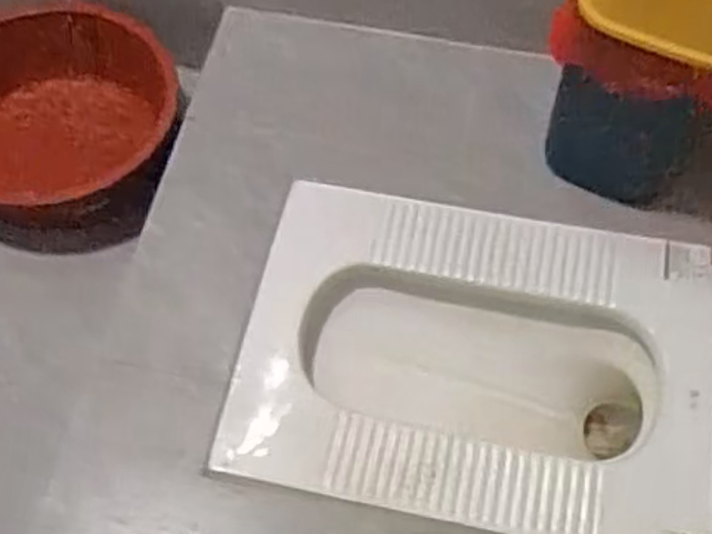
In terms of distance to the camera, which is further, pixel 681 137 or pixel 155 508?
pixel 681 137

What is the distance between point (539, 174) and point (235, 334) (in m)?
0.495

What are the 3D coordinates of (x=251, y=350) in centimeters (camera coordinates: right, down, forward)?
(-13.3, 10.7, 106.8)

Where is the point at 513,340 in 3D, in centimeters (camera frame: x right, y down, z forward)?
(21.1, 10.1, 115.6)

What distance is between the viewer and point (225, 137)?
1.283 metres

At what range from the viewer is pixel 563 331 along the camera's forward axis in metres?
1.150

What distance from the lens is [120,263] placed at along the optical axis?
1.204 m

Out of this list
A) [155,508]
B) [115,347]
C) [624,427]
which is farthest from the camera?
[624,427]

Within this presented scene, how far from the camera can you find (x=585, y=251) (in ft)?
3.923

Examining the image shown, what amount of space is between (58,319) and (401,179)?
54.3 centimetres

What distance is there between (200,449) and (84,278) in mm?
349

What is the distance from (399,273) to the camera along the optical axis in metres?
1.169

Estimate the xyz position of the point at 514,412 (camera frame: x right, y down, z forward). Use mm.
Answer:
(221, 205, 1182)

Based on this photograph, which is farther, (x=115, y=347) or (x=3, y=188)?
(x=3, y=188)

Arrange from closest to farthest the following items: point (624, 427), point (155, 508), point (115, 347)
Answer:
point (155, 508), point (115, 347), point (624, 427)

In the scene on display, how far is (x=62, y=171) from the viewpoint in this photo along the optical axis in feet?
4.319

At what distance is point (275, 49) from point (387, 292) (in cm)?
40.1

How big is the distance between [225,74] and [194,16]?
25.7 cm

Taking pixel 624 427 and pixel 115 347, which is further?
pixel 624 427

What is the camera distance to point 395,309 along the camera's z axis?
3.869 ft

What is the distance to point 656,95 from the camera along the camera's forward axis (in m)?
1.082

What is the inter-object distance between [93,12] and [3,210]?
0.346 metres

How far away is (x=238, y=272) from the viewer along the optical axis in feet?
3.707
